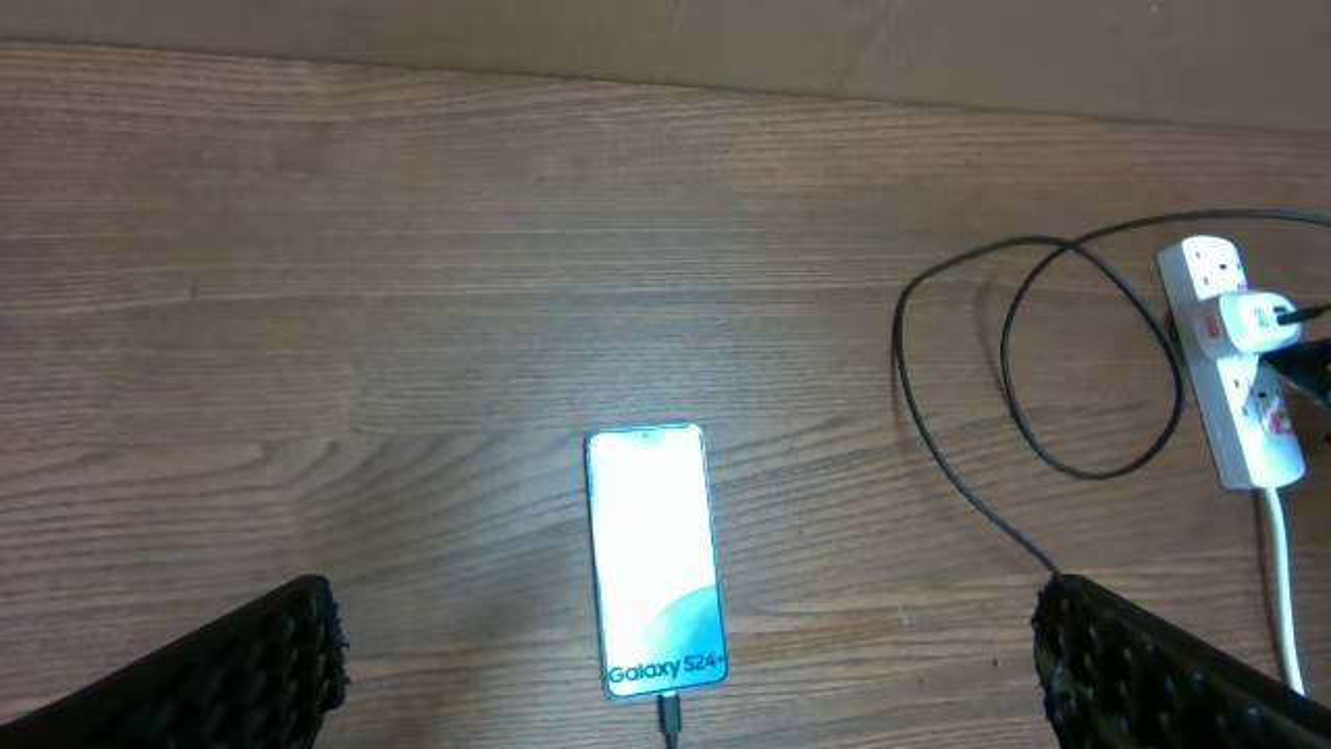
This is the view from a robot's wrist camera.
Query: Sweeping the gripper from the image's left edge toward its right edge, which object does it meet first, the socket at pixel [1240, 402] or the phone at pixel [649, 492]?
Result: The phone.
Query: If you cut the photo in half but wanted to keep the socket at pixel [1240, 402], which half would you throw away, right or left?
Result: Left.
